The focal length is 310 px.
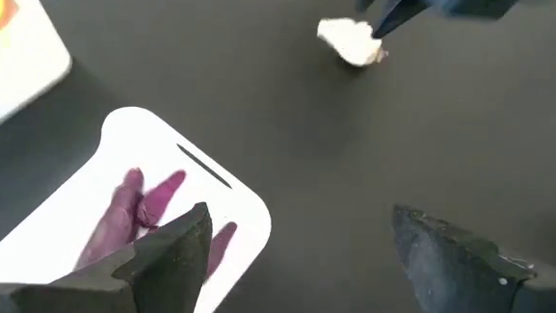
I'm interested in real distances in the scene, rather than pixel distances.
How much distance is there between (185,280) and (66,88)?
1.012 feet

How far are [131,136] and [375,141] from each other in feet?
0.77

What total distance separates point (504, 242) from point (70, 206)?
396 millimetres

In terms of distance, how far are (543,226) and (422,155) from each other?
14.6 centimetres

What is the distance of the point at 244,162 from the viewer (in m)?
0.30

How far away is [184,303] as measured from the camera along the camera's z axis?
0.08 meters

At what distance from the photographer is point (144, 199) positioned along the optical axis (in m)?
0.26

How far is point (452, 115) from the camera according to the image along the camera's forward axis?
0.35 meters

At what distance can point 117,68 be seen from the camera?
32.0 cm

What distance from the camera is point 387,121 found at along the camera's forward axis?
341 millimetres

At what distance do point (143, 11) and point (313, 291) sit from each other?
1.128ft

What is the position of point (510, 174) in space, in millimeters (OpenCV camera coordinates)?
(254, 20, 339)

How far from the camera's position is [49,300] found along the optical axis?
39mm

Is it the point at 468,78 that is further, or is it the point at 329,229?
the point at 468,78

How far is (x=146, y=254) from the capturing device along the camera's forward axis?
68 mm

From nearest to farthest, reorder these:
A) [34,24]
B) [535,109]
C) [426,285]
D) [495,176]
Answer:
[426,285], [34,24], [495,176], [535,109]

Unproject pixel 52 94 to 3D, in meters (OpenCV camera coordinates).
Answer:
(-0.221, -0.060, 0.302)

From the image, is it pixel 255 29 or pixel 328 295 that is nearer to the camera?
pixel 328 295

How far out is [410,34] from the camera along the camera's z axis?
1.266 ft

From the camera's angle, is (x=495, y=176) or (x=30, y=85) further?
(x=495, y=176)

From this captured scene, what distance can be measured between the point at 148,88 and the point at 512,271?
32.6 cm

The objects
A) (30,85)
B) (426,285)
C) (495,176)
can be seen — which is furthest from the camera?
(495,176)

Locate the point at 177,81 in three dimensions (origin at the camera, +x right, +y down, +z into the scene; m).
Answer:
(-0.104, -0.078, 0.325)
